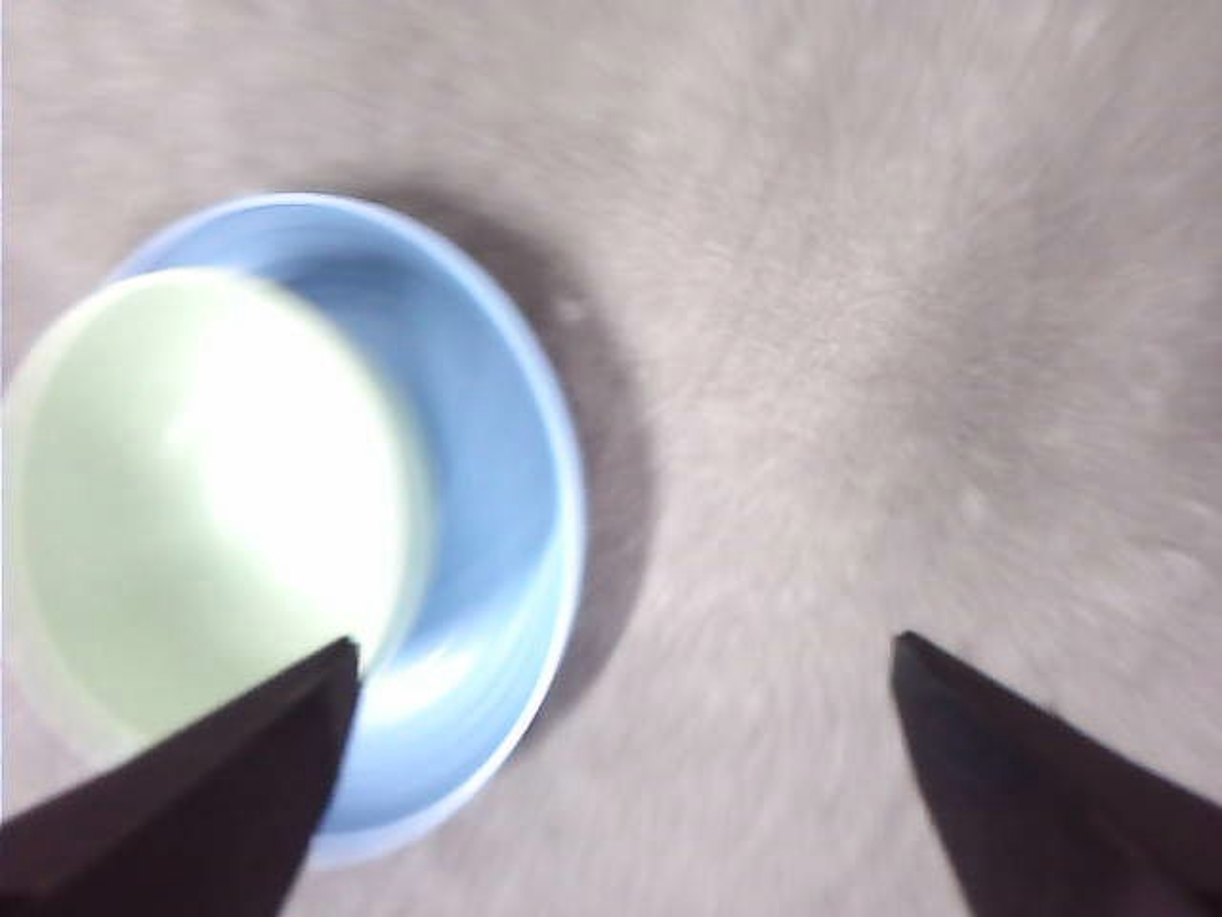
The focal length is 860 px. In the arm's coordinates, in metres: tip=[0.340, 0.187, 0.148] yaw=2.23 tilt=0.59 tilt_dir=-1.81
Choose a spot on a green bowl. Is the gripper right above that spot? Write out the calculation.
Green bowl: pixel (201, 509)
Going straight down, the gripper lands at: (792, 600)
Offset right in the picture ≈ -0.187 m
Offset up in the picture ≈ 0.022 m
Picture right, in the arm's axes = (cos(yaw), sin(yaw)) = (cos(2.23), sin(2.23)) = (-0.612, 0.790)
Picture up, in the arm's axes = (-sin(yaw), cos(yaw)) = (-0.790, -0.612)
Move = offset right × picture right + offset up × picture up = -0.187 × (-0.612, 0.790) + 0.022 × (-0.790, -0.612) = (0.097, -0.161) m
New position = tip + move = (0.340, 0.187) + (0.097, -0.161) = (0.437, 0.026) m
Distance to move = √(0.097² + (-0.161)²) = 0.188 m
Lined up (within 0.02 m)? 0.188 ≥ 0.02, so no
